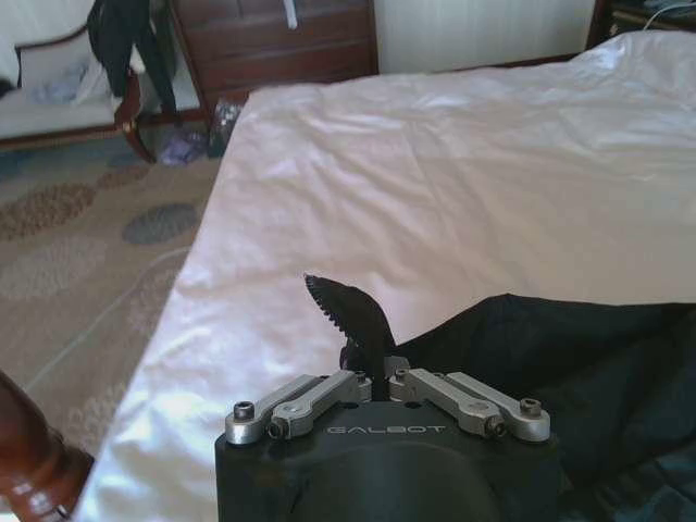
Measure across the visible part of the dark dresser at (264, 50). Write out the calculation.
Actual size ≈ 113.3 cm
Edges: (186, 57), (374, 41)
Size in the image = √((374 − 186)² + (57 − 41)²) = 189 px
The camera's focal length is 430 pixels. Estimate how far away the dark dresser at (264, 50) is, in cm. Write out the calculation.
Distance = focal length × actual size / size in the image = 430 × 113.3 / 189 = 257.8 cm
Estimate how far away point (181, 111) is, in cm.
299.3
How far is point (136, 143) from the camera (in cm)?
255.1
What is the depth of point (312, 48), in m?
2.56
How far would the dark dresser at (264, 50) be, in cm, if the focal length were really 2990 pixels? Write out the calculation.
Distance = focal length × actual size / size in the image = 2990 × 113.3 / 189 = 1792.4 cm
